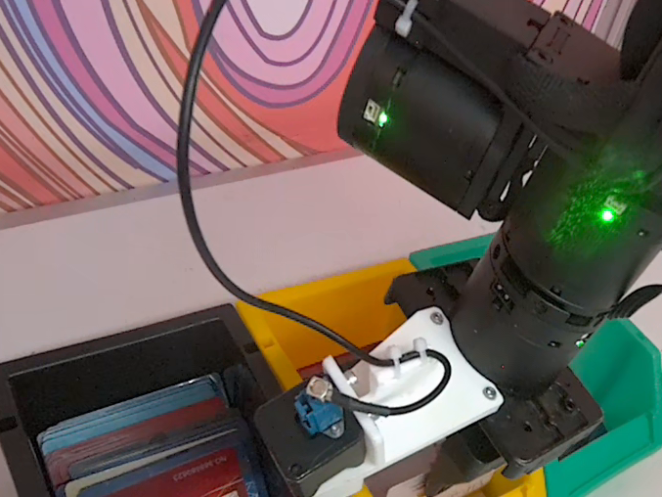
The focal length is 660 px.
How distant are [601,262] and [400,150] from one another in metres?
0.085

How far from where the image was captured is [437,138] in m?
0.242

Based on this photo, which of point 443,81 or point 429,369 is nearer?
point 443,81

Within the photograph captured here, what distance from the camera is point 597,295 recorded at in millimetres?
239

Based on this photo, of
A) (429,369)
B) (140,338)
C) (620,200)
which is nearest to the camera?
(620,200)

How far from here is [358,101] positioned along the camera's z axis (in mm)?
251

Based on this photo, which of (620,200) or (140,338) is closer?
(620,200)

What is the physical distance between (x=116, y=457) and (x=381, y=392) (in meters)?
0.167

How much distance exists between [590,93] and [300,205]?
0.410 m

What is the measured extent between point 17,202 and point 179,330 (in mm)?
257

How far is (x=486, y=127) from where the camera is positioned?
0.235 m

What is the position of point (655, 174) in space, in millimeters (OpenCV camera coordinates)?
(106, -23, 202)

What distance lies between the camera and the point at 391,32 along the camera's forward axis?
9.46 inches

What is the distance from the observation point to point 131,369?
0.381 m

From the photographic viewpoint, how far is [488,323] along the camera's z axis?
0.888 feet

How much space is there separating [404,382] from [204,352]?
0.530 ft

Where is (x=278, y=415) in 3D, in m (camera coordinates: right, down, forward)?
(-0.019, 0.062, 0.263)

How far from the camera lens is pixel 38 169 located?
22.49 inches

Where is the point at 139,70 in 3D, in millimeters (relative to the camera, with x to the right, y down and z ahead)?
(-137, -123, 571)

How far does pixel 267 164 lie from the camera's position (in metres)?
0.673

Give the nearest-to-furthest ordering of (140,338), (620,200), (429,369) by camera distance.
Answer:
(620,200) → (429,369) → (140,338)

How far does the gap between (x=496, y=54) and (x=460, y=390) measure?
0.128 m
